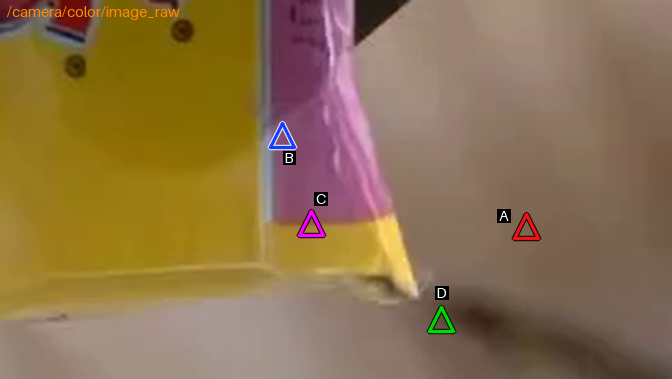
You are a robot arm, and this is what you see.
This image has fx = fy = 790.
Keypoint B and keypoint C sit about 0.3 in from each other.
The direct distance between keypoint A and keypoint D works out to 2.3 in.
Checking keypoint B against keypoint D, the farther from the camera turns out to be keypoint D.
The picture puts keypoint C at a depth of 2.6 in.
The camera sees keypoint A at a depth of 14.7 in.
